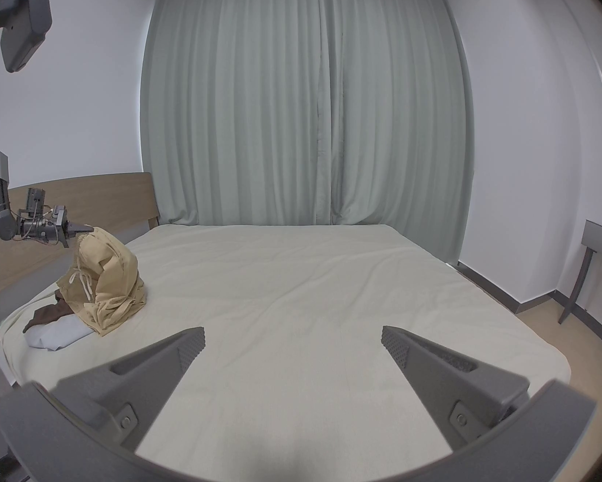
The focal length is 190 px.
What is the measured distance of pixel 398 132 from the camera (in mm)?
1216

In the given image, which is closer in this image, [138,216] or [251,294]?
[251,294]

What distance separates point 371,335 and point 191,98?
1799mm

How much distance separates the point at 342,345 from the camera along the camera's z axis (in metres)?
0.409

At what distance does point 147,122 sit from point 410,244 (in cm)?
217.8

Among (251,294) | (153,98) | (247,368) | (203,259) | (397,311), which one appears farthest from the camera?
(153,98)

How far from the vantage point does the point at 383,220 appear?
4.856 feet

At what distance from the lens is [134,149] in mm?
1129

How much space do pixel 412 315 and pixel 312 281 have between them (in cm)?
35.3

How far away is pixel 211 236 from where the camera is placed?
1.182 m

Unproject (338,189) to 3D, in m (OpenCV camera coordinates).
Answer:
(0.292, -0.398, 1.422)

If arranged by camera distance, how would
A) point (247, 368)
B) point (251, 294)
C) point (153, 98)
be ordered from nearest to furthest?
point (247, 368) → point (251, 294) → point (153, 98)

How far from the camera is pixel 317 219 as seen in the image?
4.884 ft

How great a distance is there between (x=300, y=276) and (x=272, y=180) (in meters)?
0.910

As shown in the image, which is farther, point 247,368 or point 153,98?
point 153,98

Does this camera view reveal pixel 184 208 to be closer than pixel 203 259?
No

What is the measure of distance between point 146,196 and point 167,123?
2.039ft

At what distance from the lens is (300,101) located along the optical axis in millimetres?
1172

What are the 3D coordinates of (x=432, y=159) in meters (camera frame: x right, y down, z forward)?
(1.070, -0.641, 1.266)

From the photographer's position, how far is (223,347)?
0.393 meters

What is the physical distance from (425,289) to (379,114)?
124.7 centimetres

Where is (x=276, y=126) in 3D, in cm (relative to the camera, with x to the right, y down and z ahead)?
(-17.3, -83.1, 122.7)

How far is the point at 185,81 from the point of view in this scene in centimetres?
105.0
